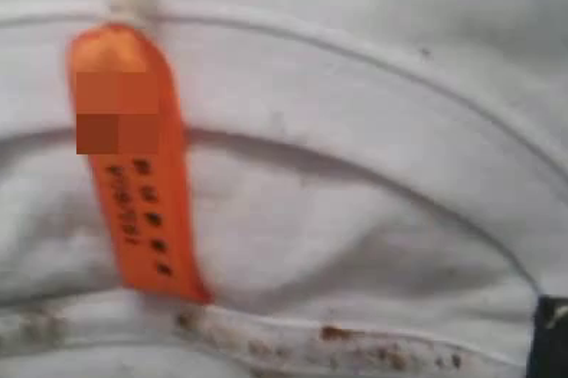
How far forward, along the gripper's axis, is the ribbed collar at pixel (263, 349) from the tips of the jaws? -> Around 0.4 inches to go.
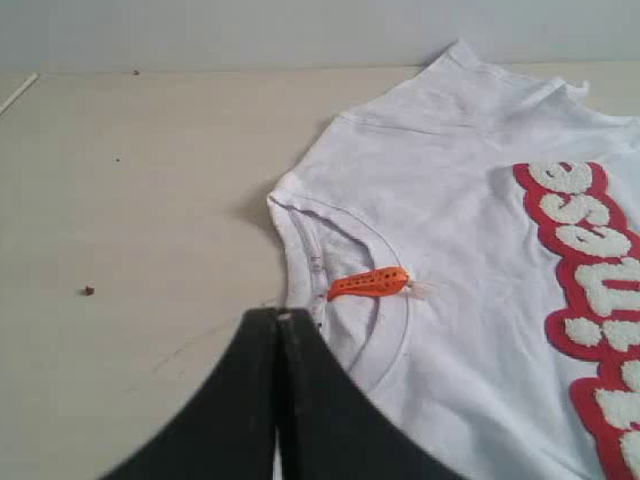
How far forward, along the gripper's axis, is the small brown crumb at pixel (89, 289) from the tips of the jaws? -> Around 9.4 inches to go.
